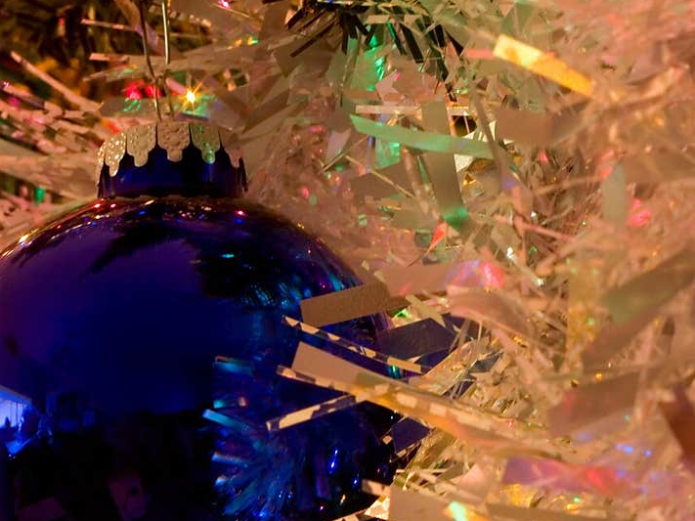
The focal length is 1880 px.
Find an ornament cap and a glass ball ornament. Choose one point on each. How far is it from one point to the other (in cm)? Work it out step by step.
Ornament cap: at (171, 160), depth ≈ 26.9 cm
Glass ball ornament: at (148, 426), depth ≈ 23.9 cm
Offset across the image ≈ 3.4 cm
Depth offset = 26.9 − 23.9 = 3.0 cm
Total distance = √(offset across the image² + depth offset²) = √(3.4² + 3.0²) = 4.5 cm
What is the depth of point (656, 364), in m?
0.204
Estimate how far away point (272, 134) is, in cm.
30.3
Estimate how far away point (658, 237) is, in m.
0.208
